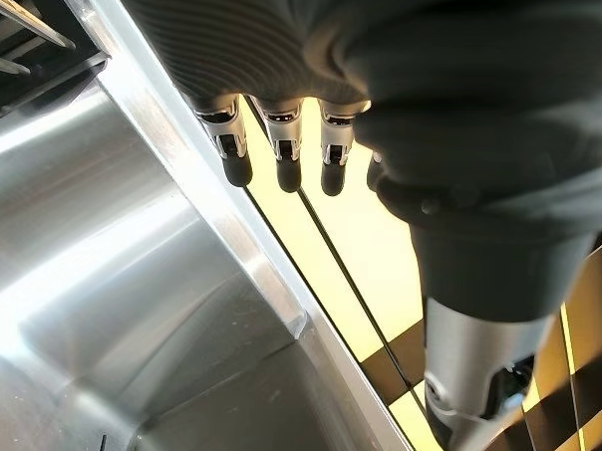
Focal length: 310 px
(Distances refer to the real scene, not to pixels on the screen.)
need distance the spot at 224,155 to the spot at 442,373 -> roughly 12.7 cm
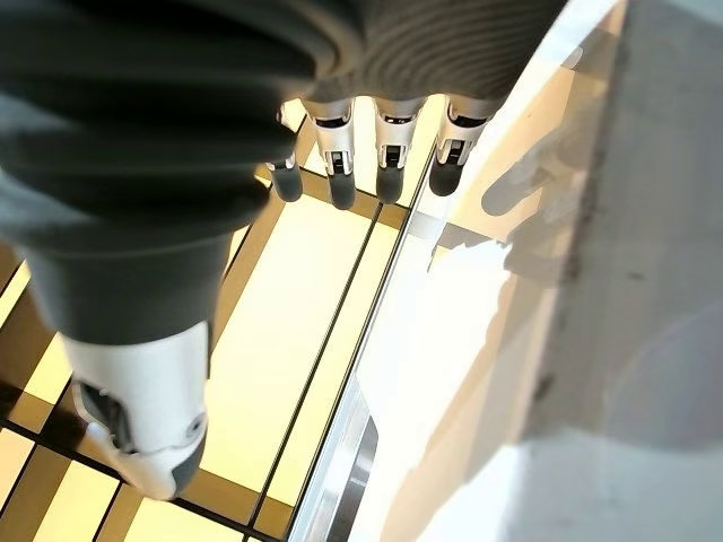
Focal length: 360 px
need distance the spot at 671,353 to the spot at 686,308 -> roughly 1.4 cm
